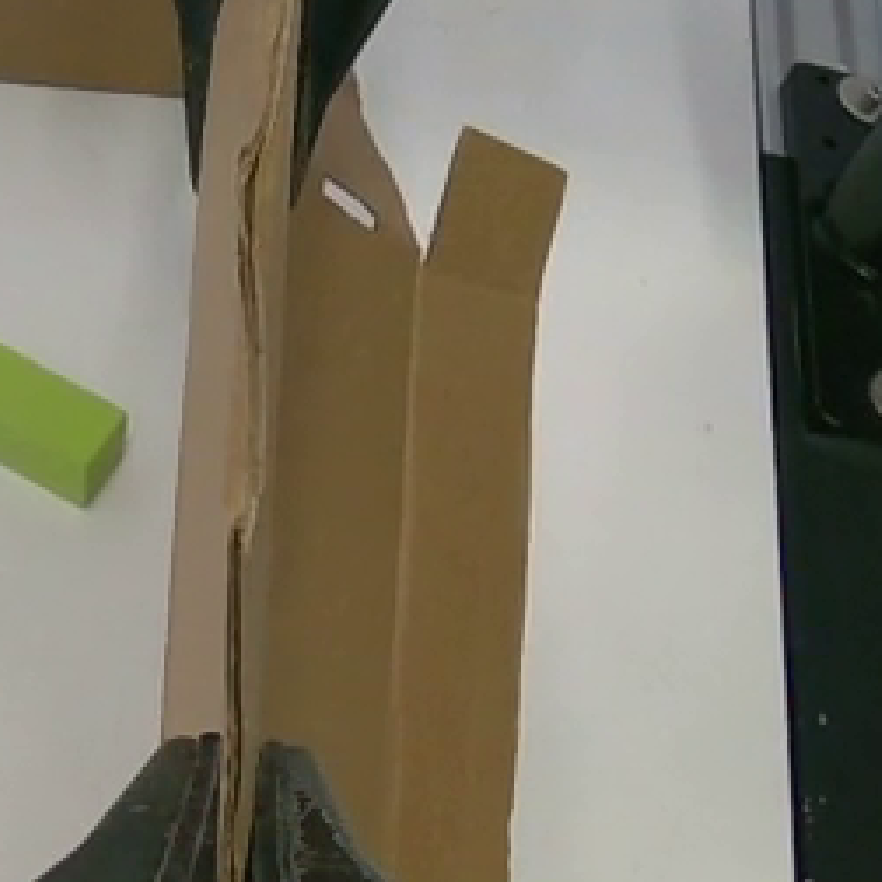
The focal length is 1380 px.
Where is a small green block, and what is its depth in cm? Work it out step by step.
Position in the image: (36, 421)
Edge pixels: (7, 471), (58, 375)
Apparent size = sqrt((58 - 7)^2 + (471 - 375)^2) = 109 px
Real size: about 3.3 cm
Distance from the camera = focal length * real size / apparent size = 1380 * 3.3 / 109 = 41.8 cm
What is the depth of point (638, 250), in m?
0.524
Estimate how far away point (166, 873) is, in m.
0.102
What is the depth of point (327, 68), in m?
0.281
